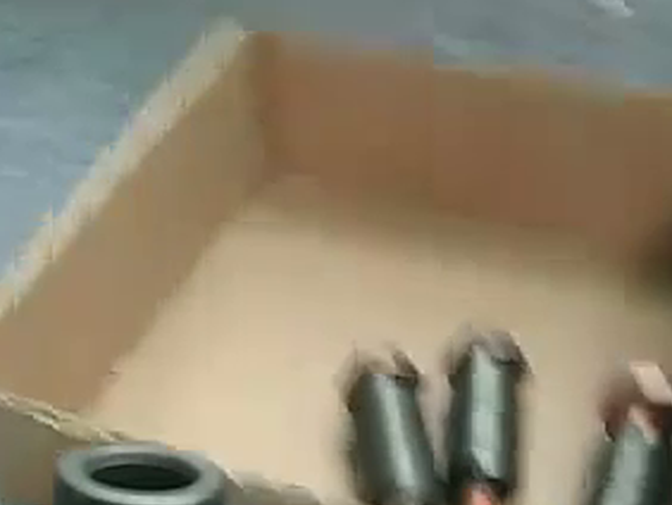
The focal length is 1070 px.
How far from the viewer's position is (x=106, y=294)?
0.902 ft

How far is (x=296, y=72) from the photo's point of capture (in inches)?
12.95

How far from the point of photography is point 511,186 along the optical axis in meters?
0.324

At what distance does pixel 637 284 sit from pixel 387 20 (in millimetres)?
176

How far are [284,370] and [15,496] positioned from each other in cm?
7.9

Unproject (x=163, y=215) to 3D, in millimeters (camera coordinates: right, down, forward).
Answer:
(-48, -10, 296)

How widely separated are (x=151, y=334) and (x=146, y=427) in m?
0.035

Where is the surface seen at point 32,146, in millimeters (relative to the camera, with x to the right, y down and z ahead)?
(-109, -39, 382)

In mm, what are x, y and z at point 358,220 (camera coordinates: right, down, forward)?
(7, -10, 335)

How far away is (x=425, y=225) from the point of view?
0.333 m

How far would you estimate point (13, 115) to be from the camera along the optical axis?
39.9 centimetres

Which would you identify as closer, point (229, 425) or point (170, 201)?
point (229, 425)

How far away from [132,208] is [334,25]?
184 millimetres

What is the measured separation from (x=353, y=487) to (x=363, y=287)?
0.073 m

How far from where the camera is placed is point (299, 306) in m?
0.306

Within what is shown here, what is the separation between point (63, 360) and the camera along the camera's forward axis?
0.260 meters

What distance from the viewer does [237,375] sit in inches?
11.23

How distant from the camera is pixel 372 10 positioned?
446mm

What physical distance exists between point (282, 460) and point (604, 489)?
0.242 feet
